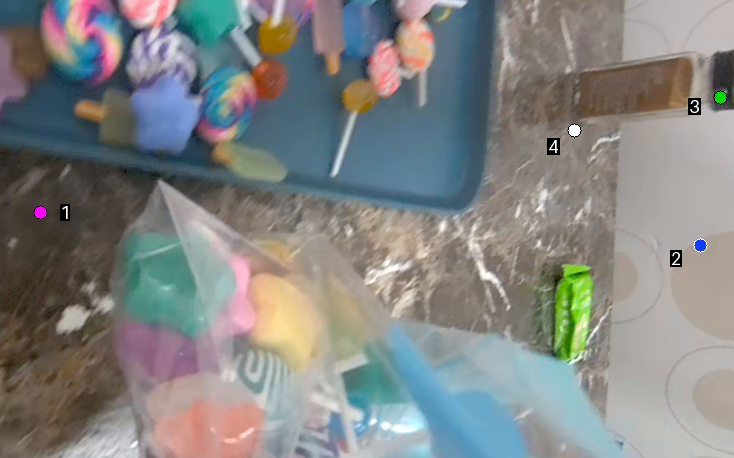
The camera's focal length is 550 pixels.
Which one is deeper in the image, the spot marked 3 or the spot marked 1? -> The spot marked 3.
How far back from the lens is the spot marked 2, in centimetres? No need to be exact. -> 67 centimeters.
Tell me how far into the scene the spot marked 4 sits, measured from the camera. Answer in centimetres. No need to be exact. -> 53 centimeters.
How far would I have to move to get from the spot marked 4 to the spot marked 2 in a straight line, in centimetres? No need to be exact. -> 24 centimeters.
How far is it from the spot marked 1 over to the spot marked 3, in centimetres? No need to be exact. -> 49 centimeters.
